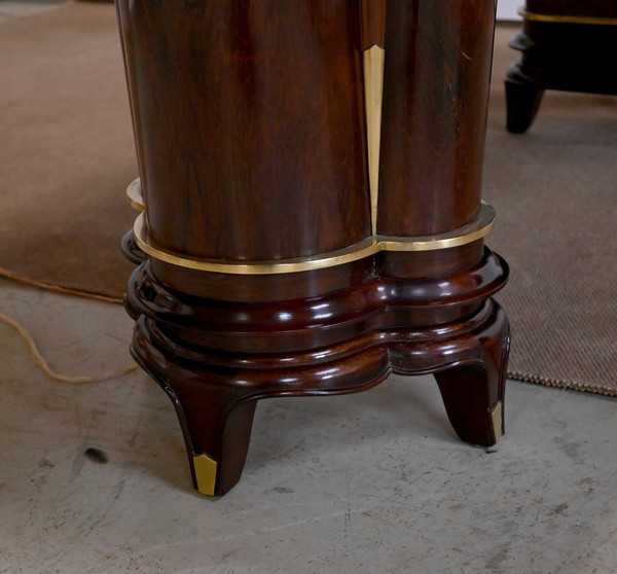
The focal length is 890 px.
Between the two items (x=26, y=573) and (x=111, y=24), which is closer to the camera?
(x=26, y=573)

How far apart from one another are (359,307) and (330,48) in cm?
29

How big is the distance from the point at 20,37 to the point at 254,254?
341cm

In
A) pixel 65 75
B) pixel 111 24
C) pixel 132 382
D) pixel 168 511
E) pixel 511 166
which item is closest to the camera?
pixel 168 511

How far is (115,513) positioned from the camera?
106 centimetres

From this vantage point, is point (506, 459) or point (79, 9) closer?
point (506, 459)

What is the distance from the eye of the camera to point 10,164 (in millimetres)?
2328

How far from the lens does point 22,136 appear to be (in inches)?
101

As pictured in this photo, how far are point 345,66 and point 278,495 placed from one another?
0.52 m

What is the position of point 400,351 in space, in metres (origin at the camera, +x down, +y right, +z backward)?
(0.08, 0.11, -1.05)

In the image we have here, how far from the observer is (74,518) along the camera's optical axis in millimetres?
1050

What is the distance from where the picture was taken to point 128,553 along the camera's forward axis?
992 mm

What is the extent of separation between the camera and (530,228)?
1878 millimetres

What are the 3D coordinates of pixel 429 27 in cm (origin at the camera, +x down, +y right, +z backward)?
(-27, 12, -92)

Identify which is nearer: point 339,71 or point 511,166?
point 339,71

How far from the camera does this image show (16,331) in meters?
1.51

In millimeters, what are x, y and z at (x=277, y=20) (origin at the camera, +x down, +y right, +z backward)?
(-259, -30, -859)

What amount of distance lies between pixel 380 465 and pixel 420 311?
232 mm

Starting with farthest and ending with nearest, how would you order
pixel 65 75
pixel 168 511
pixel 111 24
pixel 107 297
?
pixel 111 24 → pixel 65 75 → pixel 107 297 → pixel 168 511

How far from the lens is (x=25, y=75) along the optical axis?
328cm

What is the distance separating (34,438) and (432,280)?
0.59 metres

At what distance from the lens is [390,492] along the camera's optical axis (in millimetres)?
1087

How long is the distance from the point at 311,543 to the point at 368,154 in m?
0.44
